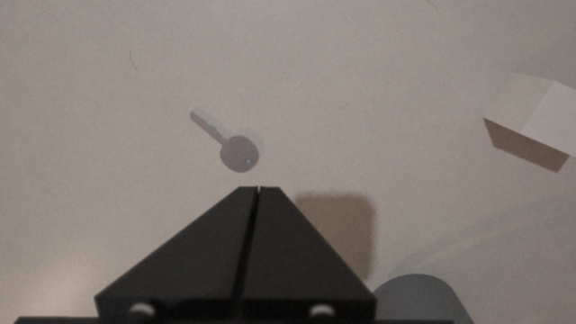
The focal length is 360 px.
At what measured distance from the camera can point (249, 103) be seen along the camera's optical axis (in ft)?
0.83

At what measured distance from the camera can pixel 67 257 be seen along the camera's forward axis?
296 mm

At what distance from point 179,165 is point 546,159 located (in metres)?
0.28

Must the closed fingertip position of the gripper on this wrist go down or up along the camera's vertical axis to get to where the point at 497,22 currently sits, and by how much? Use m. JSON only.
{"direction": "up", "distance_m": 0.106}

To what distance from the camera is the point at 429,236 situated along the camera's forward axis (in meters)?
0.29

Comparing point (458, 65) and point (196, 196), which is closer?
point (458, 65)

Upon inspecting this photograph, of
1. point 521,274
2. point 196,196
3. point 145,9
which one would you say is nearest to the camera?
point 145,9

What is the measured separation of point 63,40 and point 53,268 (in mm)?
188

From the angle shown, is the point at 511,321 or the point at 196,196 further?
the point at 511,321

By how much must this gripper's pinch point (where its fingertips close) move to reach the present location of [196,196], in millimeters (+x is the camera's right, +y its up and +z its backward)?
(-61, -13, -143)

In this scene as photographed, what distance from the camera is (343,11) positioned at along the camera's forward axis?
232 mm

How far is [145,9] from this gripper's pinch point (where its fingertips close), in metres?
0.17

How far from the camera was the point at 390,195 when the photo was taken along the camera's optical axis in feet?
0.91

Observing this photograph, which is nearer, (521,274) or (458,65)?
(458,65)

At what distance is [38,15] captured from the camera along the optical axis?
23.1cm

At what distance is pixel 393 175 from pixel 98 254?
0.25 meters

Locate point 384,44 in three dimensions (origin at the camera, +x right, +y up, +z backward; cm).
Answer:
(6.5, 7.9, -23.9)

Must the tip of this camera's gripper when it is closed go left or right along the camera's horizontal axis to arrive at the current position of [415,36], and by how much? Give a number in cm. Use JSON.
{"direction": "right", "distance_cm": 9.6}

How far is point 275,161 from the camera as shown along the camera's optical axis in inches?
10.54

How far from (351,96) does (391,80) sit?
1.14 inches

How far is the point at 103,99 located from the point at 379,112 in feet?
0.64

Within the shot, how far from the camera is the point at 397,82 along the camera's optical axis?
0.25m

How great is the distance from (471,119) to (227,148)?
178 mm

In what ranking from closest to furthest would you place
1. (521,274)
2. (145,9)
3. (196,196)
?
(145,9), (196,196), (521,274)

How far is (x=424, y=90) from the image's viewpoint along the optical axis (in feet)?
0.82

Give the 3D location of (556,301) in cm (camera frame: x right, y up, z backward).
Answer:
(23.7, -12.3, -31.5)

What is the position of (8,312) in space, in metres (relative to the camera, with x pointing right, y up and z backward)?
(-0.248, -0.134, -0.316)
